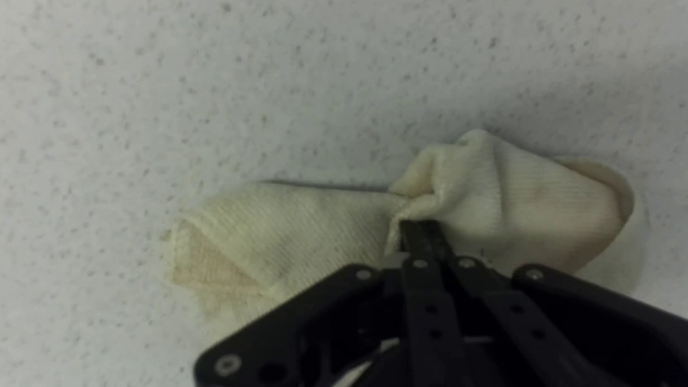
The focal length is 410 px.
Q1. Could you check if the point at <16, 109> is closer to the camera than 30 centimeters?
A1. Yes

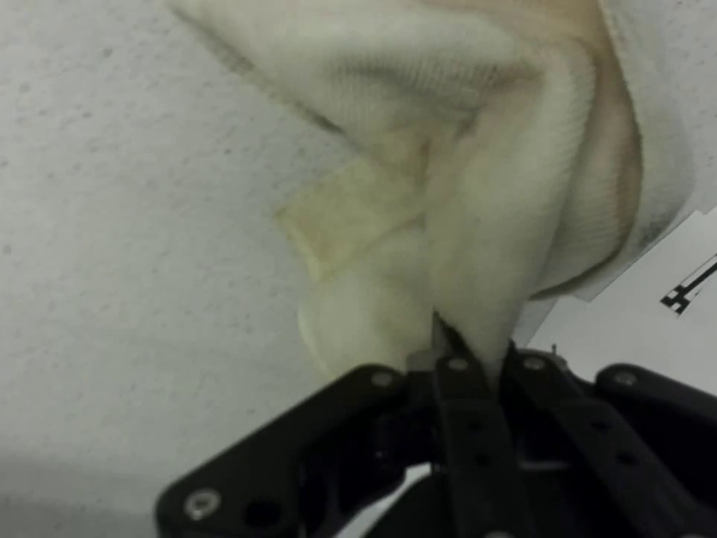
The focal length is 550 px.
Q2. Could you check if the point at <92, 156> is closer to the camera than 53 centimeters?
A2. Yes

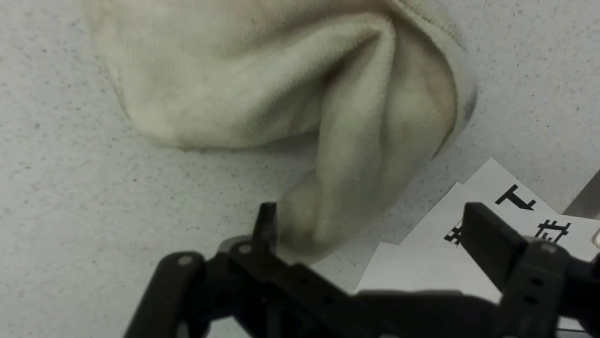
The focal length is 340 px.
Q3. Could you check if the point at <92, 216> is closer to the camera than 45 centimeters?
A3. Yes

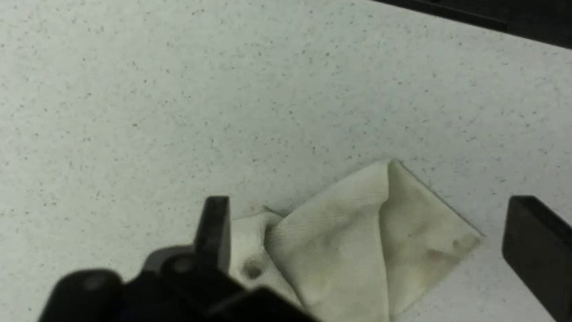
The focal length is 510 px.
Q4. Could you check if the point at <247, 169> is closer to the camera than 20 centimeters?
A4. No

